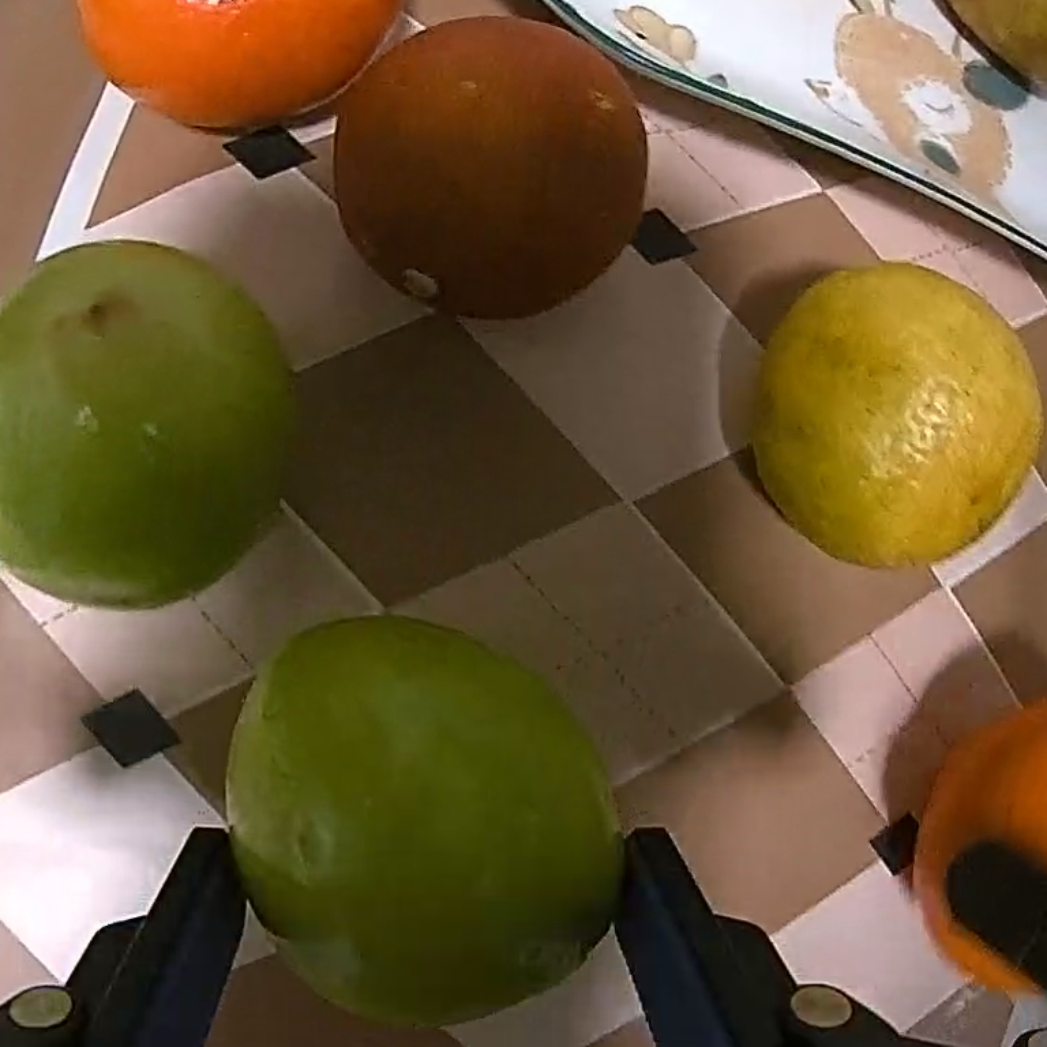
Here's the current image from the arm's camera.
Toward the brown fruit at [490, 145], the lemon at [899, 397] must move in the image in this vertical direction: up.
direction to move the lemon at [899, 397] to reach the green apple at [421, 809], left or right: left
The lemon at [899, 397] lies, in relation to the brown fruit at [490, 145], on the right side of it in the image.
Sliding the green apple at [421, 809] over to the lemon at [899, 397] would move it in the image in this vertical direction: up.
